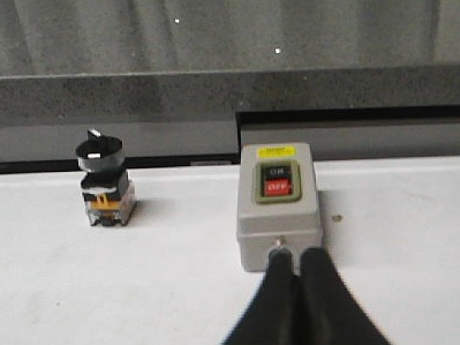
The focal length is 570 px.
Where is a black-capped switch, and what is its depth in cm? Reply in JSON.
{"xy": [105, 181], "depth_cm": 43.6}
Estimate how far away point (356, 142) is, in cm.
54.4
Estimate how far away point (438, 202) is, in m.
0.477
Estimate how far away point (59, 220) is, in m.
0.466
